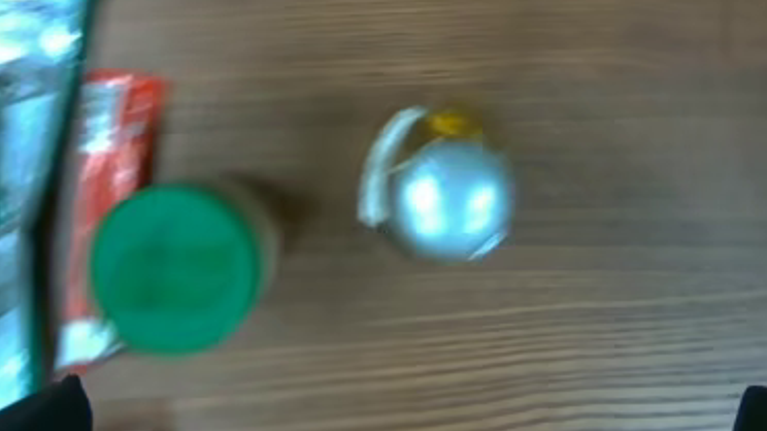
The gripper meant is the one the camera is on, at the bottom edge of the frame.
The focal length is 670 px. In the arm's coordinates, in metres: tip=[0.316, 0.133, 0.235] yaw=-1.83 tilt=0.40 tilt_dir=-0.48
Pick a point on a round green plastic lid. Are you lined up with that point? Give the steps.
Round green plastic lid: at (176, 248)
Where the gripper would land: (368, 224)
Error right in the image ≈ -0.075 m
Error up in the image ≈ 0.001 m
Image right, in the arm's axes = (cos(yaw), sin(yaw)) = (cos(-1.83), sin(-1.83)) = (-0.256, -0.967)
Image up, in the arm's axes = (-sin(yaw), cos(yaw)) = (0.967, -0.256)
Move = error right · image right + error up · image up = -0.075 · (-0.256, -0.967) + 0.001 · (0.967, -0.256) = (0.020, 0.072) m
Goal = tip + move = (0.316, 0.133) + (0.020, 0.072) = (0.336, 0.205) m
Distance to move = √(0.020² + 0.072²) = 0.075 m
Lined up (within 0.02 m)? 0.075 ≥ 0.02, so no
